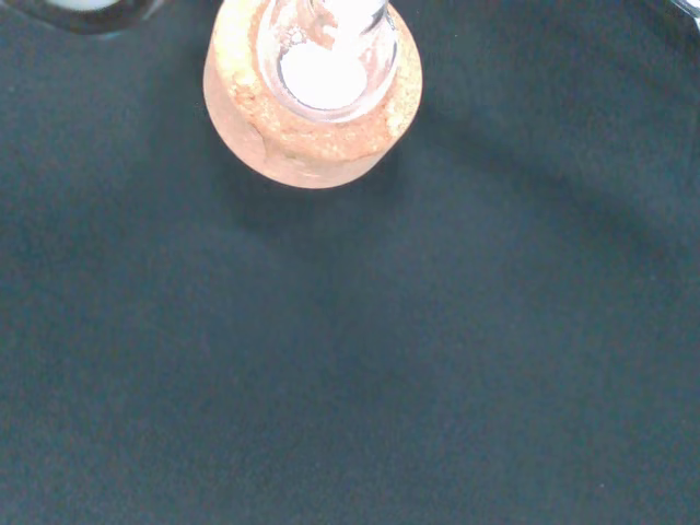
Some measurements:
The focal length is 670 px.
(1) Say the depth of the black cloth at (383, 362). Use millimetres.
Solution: 252 mm.
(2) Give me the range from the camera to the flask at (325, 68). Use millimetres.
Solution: 233 mm.
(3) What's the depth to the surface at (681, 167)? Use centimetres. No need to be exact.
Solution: 33 cm.
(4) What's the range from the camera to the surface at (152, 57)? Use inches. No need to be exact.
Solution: 10 in.
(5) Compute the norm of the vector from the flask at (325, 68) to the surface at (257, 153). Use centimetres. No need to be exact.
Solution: 4 cm.
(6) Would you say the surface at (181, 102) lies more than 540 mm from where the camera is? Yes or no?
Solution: No.
